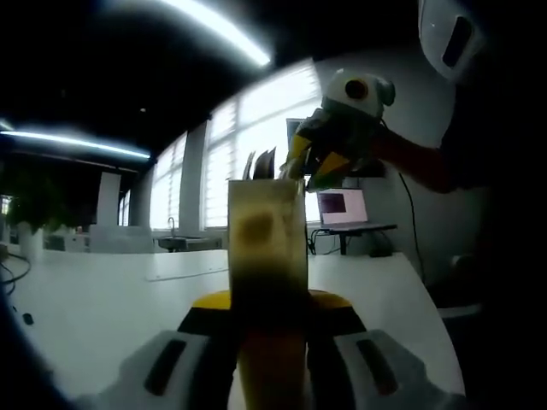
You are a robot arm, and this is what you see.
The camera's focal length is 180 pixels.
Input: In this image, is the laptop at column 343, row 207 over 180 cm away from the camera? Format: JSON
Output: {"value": false}
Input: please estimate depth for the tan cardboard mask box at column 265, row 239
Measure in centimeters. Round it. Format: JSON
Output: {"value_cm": 8}
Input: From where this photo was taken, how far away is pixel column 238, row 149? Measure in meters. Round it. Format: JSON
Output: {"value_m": 1.98}
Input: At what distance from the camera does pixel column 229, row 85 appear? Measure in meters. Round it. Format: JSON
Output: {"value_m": 2.28}
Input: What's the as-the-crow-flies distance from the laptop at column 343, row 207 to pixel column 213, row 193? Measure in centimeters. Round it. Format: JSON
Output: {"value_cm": 167}
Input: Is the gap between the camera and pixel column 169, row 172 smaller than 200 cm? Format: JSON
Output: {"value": false}
